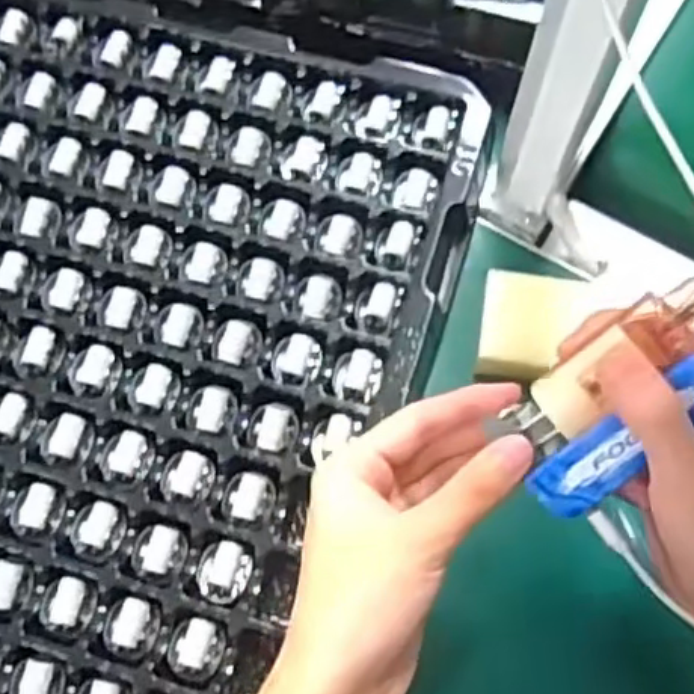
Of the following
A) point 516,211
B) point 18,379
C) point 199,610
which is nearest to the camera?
point 199,610

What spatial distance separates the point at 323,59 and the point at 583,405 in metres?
0.28

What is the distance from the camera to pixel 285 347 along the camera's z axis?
1.491ft

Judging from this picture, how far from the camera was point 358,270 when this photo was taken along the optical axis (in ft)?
1.53

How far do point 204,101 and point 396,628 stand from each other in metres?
0.33

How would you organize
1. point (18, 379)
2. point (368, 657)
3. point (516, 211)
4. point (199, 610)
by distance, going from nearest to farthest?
point (368, 657)
point (199, 610)
point (18, 379)
point (516, 211)

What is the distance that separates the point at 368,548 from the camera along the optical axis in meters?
0.31

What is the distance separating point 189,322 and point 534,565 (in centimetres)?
21.6

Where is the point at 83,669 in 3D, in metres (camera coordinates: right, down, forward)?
(-0.121, 0.148, 0.398)

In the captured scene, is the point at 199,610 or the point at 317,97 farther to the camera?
the point at 317,97

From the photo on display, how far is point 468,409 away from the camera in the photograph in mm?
345

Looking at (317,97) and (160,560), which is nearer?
(160,560)

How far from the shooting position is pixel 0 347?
46.0 cm

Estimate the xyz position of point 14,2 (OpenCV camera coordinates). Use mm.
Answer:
(-200, -208, 528)

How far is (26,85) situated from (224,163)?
0.13 metres

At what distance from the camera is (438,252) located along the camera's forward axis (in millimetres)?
467

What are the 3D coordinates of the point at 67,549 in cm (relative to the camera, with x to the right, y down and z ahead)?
(-13.5, 9.8, 41.9)

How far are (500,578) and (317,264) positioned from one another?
0.19 m

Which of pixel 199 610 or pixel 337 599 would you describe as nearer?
pixel 337 599

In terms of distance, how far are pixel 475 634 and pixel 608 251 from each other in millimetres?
236

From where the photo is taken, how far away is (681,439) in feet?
0.98

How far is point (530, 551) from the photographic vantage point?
1.421 ft

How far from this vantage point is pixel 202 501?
1.401ft
